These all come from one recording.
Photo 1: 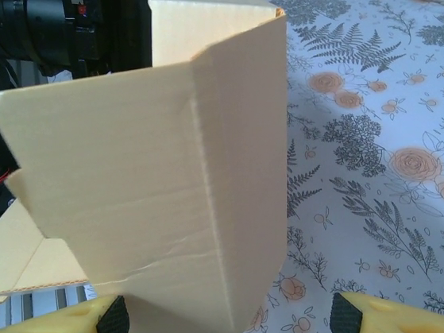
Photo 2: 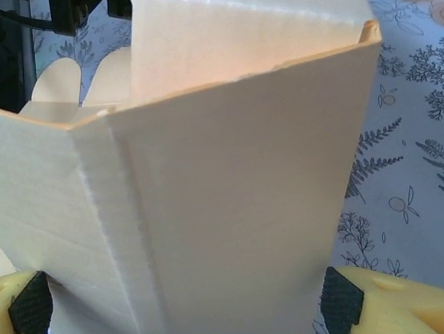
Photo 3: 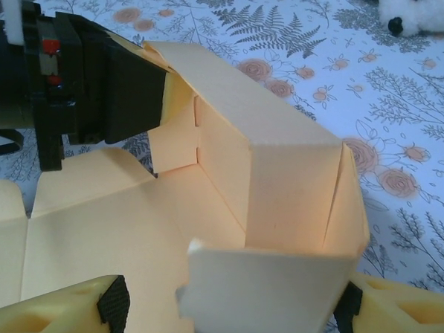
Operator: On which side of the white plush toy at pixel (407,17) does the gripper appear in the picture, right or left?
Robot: left
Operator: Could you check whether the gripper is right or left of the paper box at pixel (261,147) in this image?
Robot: left
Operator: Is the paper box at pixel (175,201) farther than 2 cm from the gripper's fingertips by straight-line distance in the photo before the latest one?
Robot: Yes.
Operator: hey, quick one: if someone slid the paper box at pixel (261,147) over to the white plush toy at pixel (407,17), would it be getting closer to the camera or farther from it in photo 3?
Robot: farther
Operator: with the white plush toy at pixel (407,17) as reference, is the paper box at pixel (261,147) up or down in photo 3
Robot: down
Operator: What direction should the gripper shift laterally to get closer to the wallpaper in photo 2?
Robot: right
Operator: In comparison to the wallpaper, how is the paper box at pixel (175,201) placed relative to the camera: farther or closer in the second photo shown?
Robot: closer
